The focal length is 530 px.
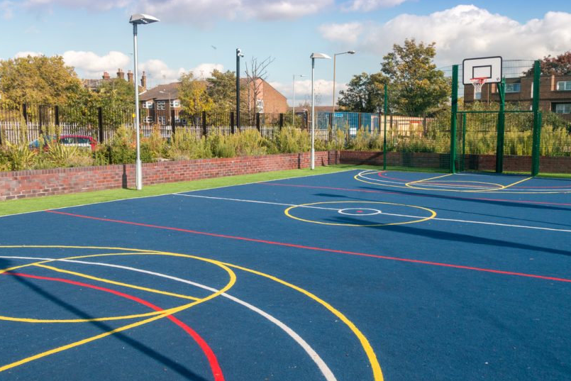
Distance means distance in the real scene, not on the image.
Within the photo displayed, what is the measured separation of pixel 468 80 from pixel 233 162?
442 inches

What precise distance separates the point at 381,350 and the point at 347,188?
1306 centimetres

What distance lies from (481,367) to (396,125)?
23541 millimetres

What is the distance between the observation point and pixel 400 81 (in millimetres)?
55547

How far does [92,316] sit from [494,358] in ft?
13.6

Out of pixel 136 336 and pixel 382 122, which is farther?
pixel 382 122

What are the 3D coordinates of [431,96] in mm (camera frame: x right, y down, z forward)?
(14567, -9336, 52355)

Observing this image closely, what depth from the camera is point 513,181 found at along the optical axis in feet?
65.3

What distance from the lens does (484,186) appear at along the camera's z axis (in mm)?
18305

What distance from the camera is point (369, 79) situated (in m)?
58.3

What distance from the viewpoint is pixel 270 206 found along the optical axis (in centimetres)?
1391

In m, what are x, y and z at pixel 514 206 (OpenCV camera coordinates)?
(5.95, 0.42, 13.50)

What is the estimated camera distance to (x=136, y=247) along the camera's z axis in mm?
9180

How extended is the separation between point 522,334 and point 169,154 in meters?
17.7

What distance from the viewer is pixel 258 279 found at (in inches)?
285

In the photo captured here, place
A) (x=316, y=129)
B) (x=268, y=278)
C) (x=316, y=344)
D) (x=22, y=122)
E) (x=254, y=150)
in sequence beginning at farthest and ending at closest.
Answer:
(x=316, y=129) → (x=254, y=150) → (x=22, y=122) → (x=268, y=278) → (x=316, y=344)

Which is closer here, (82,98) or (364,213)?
(364,213)

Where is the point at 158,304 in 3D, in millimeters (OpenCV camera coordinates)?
(-1467, 1324, 6236)

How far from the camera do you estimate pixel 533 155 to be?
71.3 feet

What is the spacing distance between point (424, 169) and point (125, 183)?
13.5 metres

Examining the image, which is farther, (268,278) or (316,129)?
(316,129)

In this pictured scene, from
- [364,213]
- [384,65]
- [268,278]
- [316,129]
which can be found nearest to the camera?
[268,278]

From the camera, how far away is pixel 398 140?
26508mm
